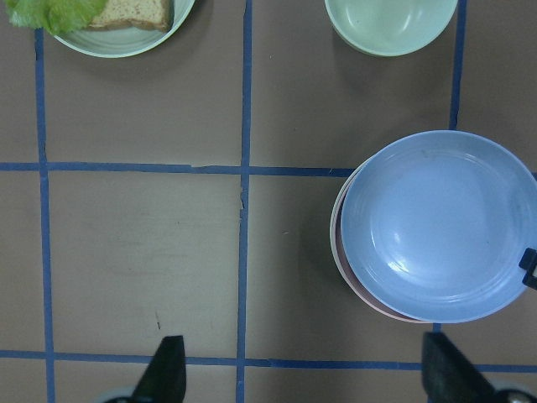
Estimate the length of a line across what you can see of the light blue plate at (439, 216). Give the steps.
True size ≈ 20.3 cm
Opposite edges: (439, 131), (439, 321)
Apparent size = 321 − 131 = 190 px
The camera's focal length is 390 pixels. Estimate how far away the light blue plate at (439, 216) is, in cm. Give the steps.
Distance = focal length × true size / apparent size = 390 × 20.3 / 190 = 41.7 cm
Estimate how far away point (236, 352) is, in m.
0.490
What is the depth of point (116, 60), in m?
0.456
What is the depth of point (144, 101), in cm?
46.0
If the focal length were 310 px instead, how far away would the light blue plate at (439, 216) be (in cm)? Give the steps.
Distance = focal length × true size / apparent size = 310 × 20.3 / 190 = 33.1 cm
